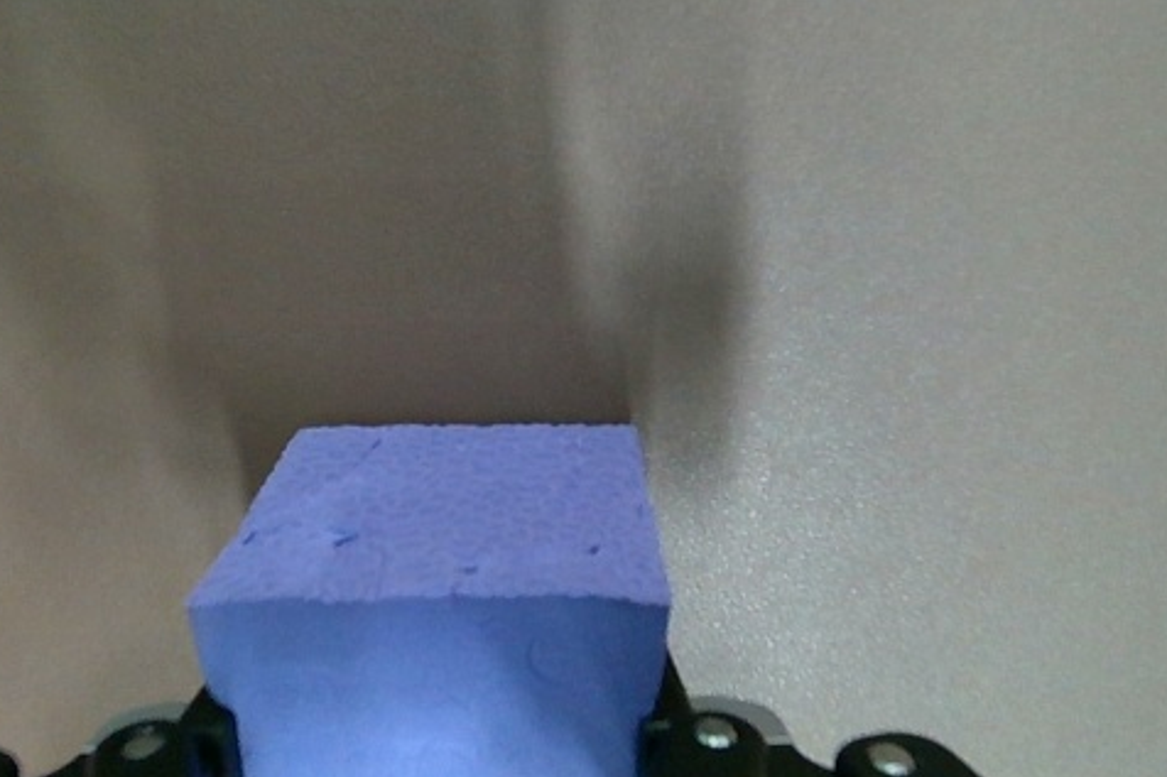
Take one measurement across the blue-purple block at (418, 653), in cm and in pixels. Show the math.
Actual size: about 5.8 cm
Edge pixels: (199, 653), (663, 653)
Apparent size = 663 - 199 = 464 px
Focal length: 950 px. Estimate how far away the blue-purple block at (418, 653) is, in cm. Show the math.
Depth = focal length * actual size / apparent size = 950 * 5.8 / 464 = 11.9 cm
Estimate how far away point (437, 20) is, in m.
0.159
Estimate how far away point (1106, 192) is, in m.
0.159
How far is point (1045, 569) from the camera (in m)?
0.175
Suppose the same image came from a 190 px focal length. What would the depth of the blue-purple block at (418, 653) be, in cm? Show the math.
Depth = focal length * actual size / apparent size = 190 * 5.8 / 464 = 2.4 cm
